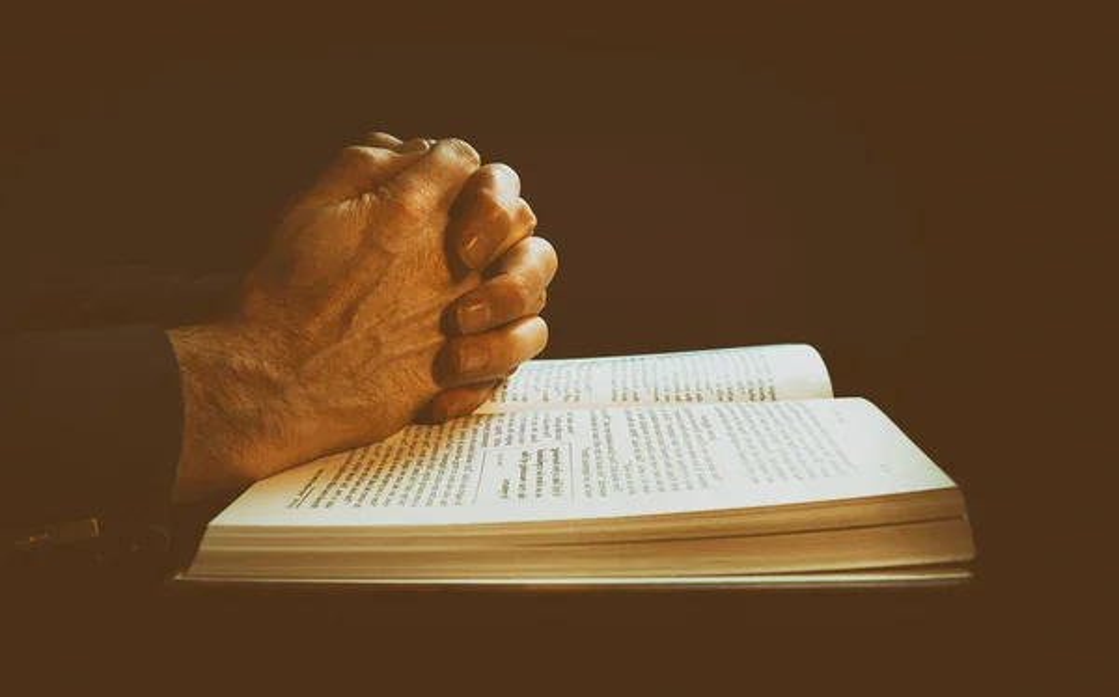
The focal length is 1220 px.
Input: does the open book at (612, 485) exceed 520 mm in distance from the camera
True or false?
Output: False
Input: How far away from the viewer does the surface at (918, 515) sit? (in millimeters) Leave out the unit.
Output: 352
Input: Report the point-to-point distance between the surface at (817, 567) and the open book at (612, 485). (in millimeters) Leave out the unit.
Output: 69
